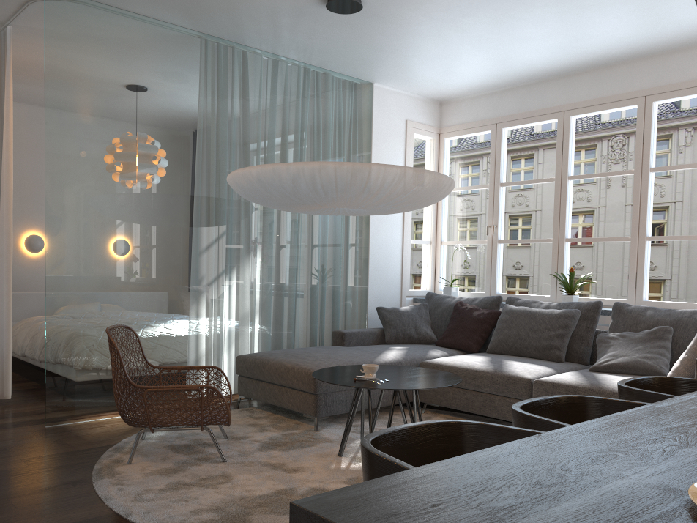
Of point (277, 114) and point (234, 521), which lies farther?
point (277, 114)

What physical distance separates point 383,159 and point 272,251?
5.08 feet

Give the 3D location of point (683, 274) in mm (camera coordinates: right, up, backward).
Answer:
(28487, -1121, -55408)

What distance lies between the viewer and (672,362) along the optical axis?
4185mm

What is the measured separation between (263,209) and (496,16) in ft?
7.28

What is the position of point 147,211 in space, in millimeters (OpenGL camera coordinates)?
(-1421, 352, -4601)

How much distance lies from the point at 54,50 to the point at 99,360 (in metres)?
2.02

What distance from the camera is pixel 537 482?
1.16 metres

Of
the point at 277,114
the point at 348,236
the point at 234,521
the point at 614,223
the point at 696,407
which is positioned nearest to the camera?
the point at 696,407

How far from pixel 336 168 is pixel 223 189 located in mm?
1719

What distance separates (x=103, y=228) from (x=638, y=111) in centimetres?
413

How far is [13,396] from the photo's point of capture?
506cm

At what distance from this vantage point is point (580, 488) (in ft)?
3.73

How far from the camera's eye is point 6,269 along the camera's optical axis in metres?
4.73

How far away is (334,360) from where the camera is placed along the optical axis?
14.6 ft

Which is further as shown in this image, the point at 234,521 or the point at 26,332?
the point at 26,332

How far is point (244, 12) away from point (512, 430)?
12.3 feet

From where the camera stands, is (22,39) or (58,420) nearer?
(58,420)

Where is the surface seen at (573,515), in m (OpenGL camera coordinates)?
(0.36, -0.40, -1.00)

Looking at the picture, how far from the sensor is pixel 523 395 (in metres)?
4.12

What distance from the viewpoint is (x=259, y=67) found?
5.24m

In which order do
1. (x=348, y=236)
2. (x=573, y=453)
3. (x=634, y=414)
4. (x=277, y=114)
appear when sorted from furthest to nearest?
(x=348, y=236) > (x=277, y=114) > (x=634, y=414) > (x=573, y=453)

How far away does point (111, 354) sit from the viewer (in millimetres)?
3354
